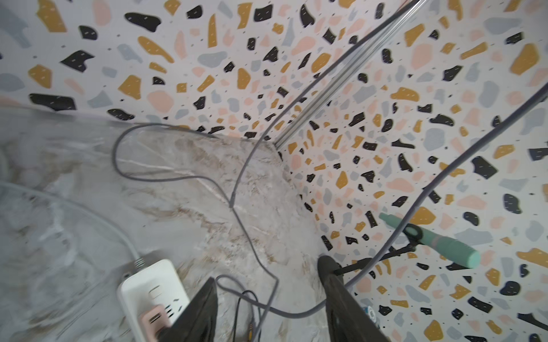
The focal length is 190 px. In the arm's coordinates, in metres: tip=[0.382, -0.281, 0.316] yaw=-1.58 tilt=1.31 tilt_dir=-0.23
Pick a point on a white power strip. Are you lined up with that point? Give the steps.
White power strip: at (153, 287)
Where the gripper would land if lowered straight down: (148, 336)
Gap right in the image ~ -0.005 m (measured in the arm's xy plane; from this camera angle, the point appears right of the landing spot)
Gap up in the image ~ 0.059 m
Image right, in the arm's axes = (cos(yaw), sin(yaw)) = (cos(-1.58), sin(-1.58)) = (-0.009, -1.000)
Image up, in the arm's axes = (-sin(yaw), cos(yaw)) = (1.000, -0.009)
Move = gap right * image right + gap up * image up = -0.005 * (-0.009, -1.000) + 0.059 * (1.000, -0.009) = (0.059, 0.004) m
New position = tip + move = (0.382, -0.281) + (0.059, 0.004) = (0.441, -0.277) m
Distance to move = sqrt(0.059**2 + 0.004**2) = 0.059 m
Lined up (within 0.02 m)? 0.059 >= 0.02, so no
